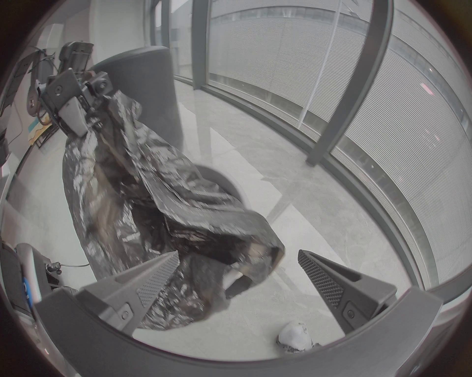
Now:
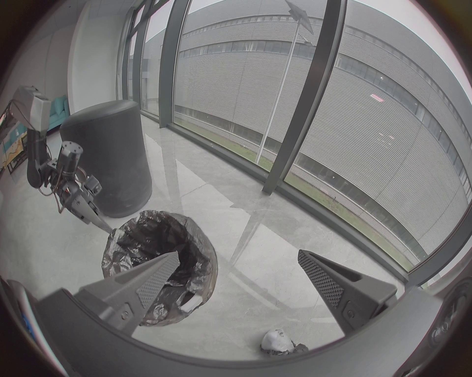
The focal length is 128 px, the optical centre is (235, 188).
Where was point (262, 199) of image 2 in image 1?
[305, 170]
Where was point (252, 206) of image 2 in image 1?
[293, 175]
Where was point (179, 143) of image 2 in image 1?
[214, 103]
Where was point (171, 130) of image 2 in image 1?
[206, 92]
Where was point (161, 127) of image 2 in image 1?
[194, 88]
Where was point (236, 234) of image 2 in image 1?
[273, 204]
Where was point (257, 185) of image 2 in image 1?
[300, 154]
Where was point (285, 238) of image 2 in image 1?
[327, 219]
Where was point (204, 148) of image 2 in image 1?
[241, 110]
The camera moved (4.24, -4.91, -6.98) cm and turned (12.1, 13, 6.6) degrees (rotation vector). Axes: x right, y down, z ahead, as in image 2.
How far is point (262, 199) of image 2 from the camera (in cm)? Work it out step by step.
Same point in image 1: (305, 170)
Lens distortion: too large to triangulate
Estimated depth ≈ 68.5 cm
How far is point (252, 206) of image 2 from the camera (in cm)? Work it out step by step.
Same point in image 1: (293, 175)
Lens distortion: small
Corrected for the turn = (293, 175) rotated by (-12.1, -13, -6.6) degrees = (260, 198)
Disparity in x = 260 - 252 = 8 px, too small to triangulate
Estimated depth ≈ 63.9 cm
